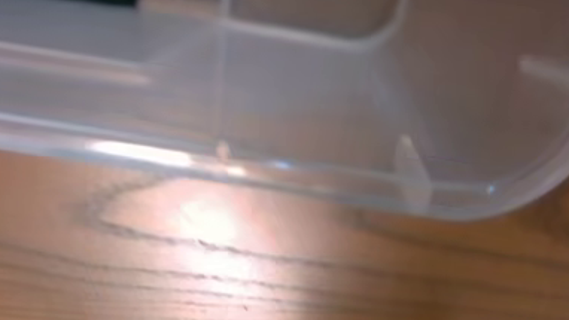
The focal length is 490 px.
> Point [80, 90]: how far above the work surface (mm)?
0
